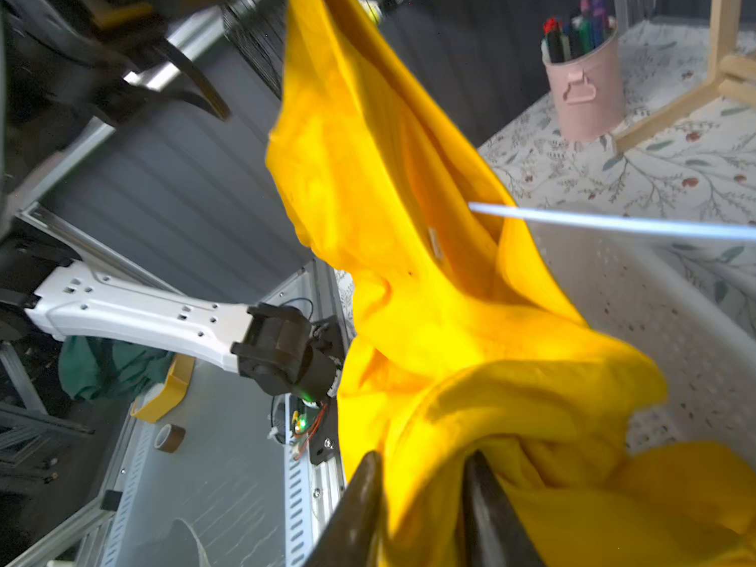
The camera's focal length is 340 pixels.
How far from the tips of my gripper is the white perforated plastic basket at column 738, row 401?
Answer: Approximately 22.5cm.
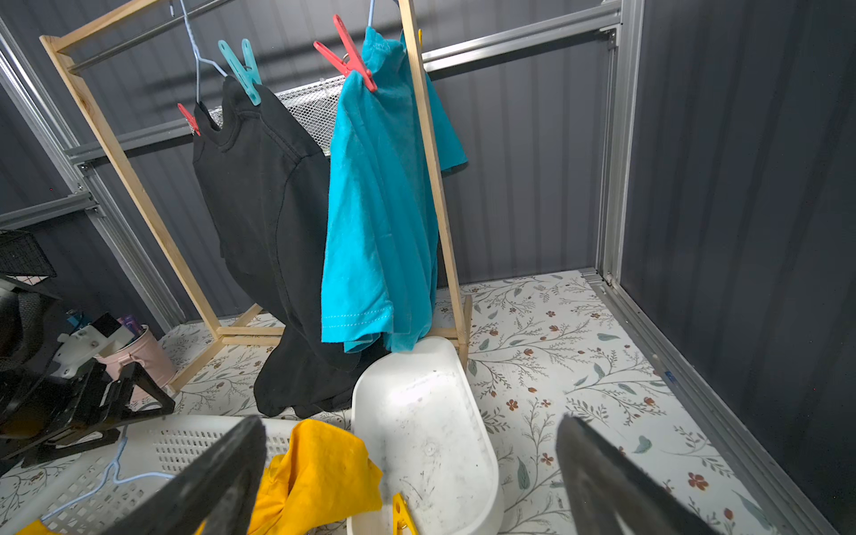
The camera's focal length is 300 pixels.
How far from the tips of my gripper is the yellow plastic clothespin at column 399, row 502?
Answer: Approximately 33.0cm.
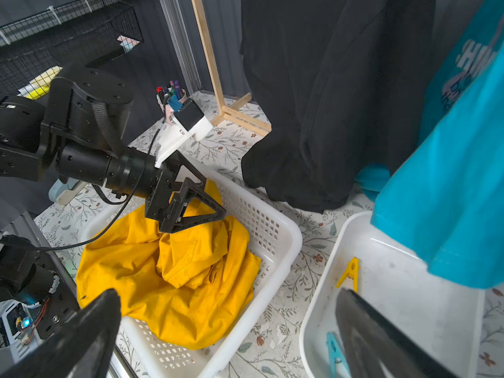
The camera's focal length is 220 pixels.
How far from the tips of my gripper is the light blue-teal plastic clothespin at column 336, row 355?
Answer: Approximately 31.8cm.
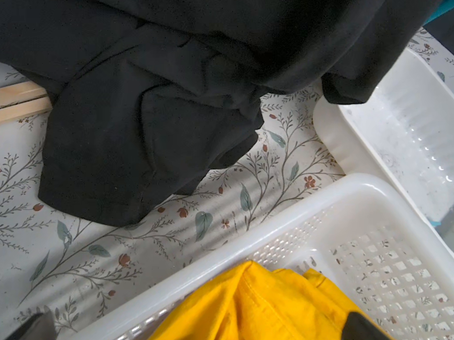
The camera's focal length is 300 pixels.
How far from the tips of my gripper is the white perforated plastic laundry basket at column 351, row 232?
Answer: Approximately 25.1cm.
